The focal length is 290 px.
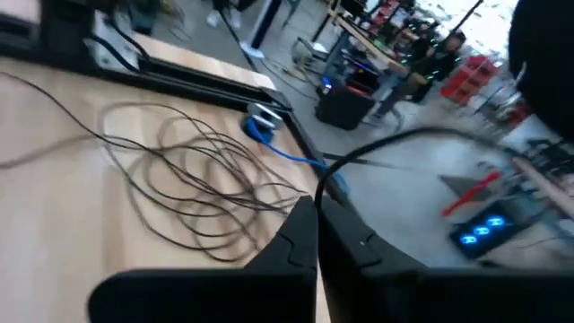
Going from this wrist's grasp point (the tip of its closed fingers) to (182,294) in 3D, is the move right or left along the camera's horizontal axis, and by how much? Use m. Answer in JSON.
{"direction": "left", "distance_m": 0.023}

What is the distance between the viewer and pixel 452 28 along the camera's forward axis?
10.399 feet

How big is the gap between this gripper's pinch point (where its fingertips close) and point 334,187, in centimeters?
37.4

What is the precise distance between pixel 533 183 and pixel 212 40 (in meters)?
3.105

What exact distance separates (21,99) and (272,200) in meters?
0.304

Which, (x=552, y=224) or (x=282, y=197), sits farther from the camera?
(x=552, y=224)

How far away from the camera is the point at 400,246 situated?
1951 millimetres

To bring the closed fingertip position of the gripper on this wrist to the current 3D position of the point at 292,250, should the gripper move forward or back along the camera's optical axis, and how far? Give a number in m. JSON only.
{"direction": "back", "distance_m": 0.046}

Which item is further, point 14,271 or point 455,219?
point 455,219

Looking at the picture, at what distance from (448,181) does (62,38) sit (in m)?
3.852

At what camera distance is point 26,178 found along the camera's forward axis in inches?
9.91

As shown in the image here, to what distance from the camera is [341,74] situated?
3.360 m

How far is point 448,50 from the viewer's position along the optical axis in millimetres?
3226

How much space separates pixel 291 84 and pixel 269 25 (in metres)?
0.704

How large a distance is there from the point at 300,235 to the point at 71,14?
0.423 metres

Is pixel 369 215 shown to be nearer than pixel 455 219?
Yes

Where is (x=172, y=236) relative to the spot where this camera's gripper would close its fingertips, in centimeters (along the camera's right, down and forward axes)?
(-12.2, 5.7, 17.4)

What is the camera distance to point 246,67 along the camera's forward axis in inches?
112.20

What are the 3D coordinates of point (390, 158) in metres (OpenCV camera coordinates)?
(1.093, -0.011, 3.018)

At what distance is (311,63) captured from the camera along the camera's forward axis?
389.7cm

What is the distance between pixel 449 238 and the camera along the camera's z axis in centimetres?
240.9

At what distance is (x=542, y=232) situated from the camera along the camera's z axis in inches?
98.34

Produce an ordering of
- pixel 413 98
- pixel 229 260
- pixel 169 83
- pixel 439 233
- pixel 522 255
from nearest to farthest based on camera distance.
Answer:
pixel 229 260, pixel 169 83, pixel 439 233, pixel 522 255, pixel 413 98

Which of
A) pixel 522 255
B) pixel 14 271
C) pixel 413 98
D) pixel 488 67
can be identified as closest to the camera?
pixel 14 271

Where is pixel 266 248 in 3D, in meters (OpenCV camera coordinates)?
(-0.004, 0.020, 0.065)

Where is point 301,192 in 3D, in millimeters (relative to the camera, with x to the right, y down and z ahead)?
(24, 50, 442)

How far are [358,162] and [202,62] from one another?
2144mm
